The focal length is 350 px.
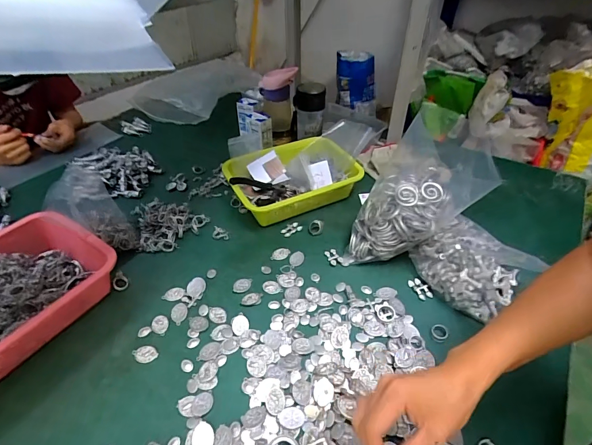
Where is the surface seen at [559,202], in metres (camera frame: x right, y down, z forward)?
(0.582, -0.045, 0.772)

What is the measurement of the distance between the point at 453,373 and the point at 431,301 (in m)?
0.274

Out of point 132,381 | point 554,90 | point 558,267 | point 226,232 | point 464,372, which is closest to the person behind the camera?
point 464,372

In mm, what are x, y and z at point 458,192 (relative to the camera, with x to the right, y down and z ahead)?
(278, -51, 600)

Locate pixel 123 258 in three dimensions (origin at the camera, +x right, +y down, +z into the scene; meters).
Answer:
(-0.320, 0.067, 0.659)

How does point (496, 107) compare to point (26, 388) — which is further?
point (496, 107)

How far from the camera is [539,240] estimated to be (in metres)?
0.695

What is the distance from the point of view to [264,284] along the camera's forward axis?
2.013 feet

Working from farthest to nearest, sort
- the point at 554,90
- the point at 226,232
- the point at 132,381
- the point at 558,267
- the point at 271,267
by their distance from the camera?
1. the point at 554,90
2. the point at 226,232
3. the point at 271,267
4. the point at 132,381
5. the point at 558,267

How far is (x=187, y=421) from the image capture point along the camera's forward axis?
1.483ft

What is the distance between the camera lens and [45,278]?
58.7cm

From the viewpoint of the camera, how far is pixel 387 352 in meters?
0.505

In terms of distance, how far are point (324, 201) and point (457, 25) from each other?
154.6 centimetres

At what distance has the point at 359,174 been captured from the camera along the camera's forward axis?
0.728m

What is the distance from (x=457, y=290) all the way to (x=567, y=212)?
15.35 inches

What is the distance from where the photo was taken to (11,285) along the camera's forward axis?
54.2 cm

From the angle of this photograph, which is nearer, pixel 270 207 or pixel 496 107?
pixel 270 207

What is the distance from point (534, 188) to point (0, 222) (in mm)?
1137

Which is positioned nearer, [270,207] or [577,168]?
[270,207]

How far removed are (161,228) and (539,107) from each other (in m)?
1.697

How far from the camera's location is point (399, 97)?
865 millimetres

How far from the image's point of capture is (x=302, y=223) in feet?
2.405

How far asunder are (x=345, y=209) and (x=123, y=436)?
547mm
